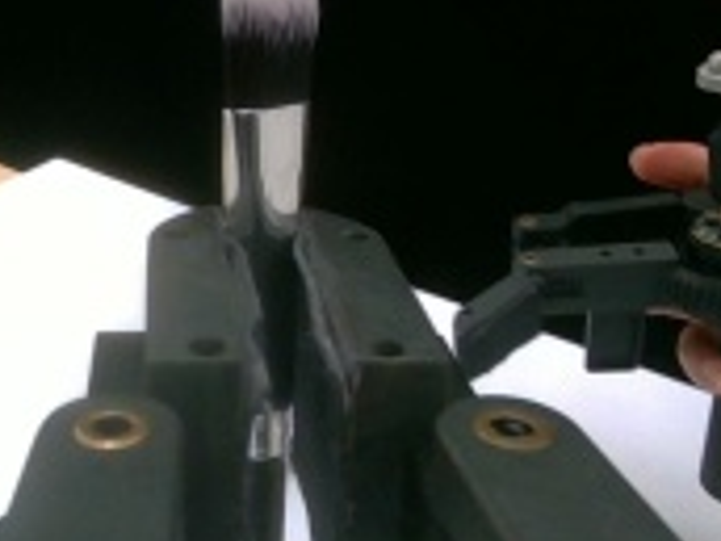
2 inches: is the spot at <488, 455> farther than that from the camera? yes
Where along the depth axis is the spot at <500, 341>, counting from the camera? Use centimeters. 30.8 centimeters
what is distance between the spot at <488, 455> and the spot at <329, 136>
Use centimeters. 123.6 centimeters
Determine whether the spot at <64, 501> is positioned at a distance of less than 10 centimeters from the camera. yes
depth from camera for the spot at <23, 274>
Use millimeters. 461 millimeters
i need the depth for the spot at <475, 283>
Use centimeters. 130.5 centimeters
